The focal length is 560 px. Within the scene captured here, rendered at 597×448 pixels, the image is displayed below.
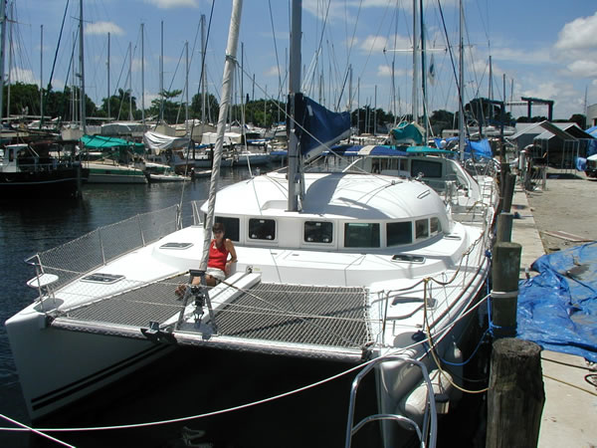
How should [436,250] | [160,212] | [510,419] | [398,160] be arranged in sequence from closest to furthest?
[510,419] → [436,250] → [160,212] → [398,160]

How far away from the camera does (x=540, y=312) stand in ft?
32.4

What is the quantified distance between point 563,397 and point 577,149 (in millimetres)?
40905

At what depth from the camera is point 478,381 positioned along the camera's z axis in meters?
8.80

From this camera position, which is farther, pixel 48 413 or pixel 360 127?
pixel 360 127

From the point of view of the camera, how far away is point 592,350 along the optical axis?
8.28 metres

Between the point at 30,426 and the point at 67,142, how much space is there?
3101 cm

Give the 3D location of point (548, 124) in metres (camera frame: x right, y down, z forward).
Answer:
(18.07, -7.15, 40.12)

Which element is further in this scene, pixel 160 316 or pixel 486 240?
pixel 486 240

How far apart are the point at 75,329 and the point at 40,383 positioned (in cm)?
120

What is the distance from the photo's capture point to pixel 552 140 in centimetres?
4603

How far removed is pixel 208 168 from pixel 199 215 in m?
42.0

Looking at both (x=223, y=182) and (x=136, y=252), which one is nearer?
(x=136, y=252)

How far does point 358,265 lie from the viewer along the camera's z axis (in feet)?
27.5

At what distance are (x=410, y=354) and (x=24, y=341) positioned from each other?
4763 mm

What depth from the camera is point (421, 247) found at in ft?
31.3

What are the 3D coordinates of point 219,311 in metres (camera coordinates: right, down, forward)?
(-1.02, 1.12, 7.14)

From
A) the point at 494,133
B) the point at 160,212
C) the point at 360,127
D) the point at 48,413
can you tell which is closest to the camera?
the point at 48,413

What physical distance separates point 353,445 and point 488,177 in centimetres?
1847

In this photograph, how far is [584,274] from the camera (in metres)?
11.8

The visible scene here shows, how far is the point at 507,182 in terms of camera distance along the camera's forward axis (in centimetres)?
1661

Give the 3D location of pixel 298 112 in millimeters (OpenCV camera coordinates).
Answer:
(9, -1903, 9531)

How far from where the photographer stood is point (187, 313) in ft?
23.3
